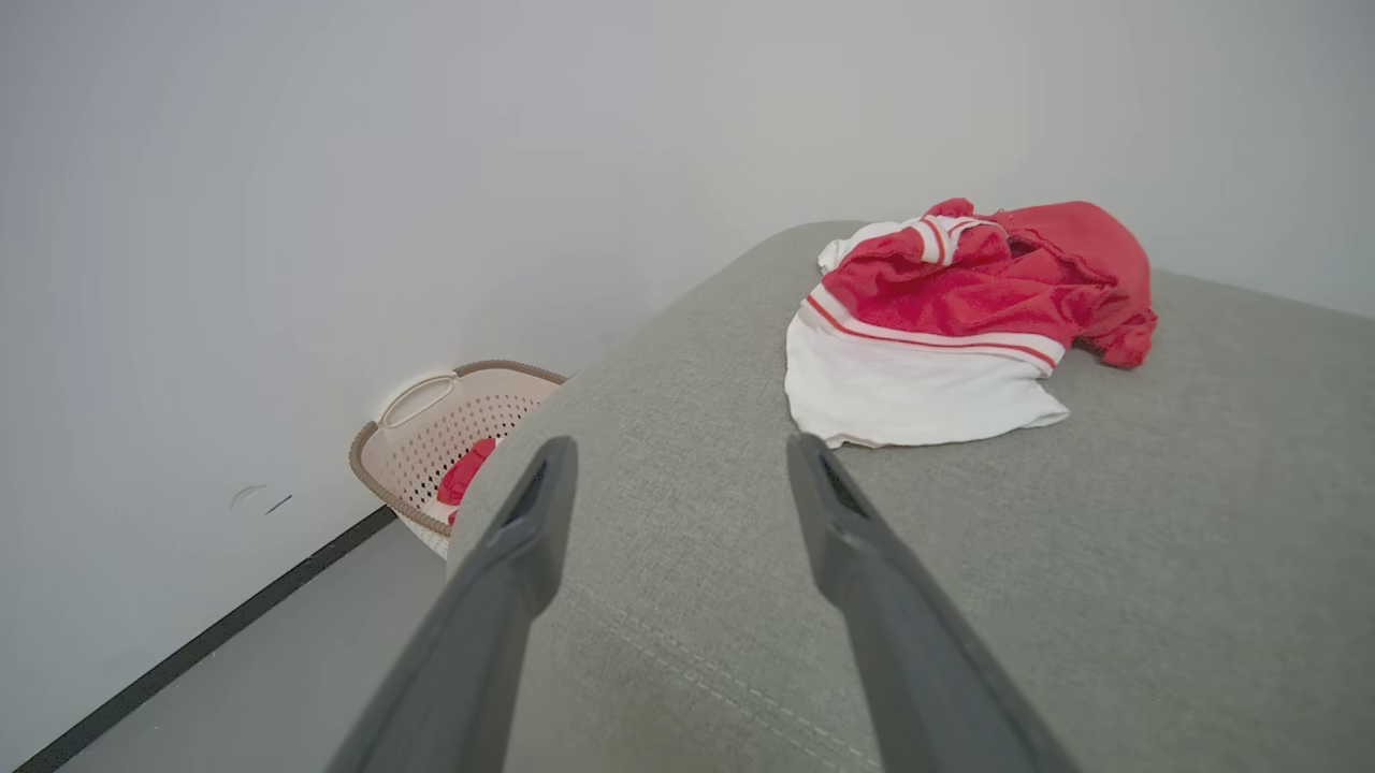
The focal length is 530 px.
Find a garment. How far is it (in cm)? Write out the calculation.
Location: (952, 304)
Edges: (788, 336), (1148, 302)
Span in the image = sqrt((1148 - 788)^2 + (336 - 302)^2) = 362 px
True span: about 20.8 cm
Distance = focal length * true span / span in the image = 530 * 20.8 / 362 = 30.5 cm
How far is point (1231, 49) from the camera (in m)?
0.44
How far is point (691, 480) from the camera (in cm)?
27.3
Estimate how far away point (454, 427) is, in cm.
81.9
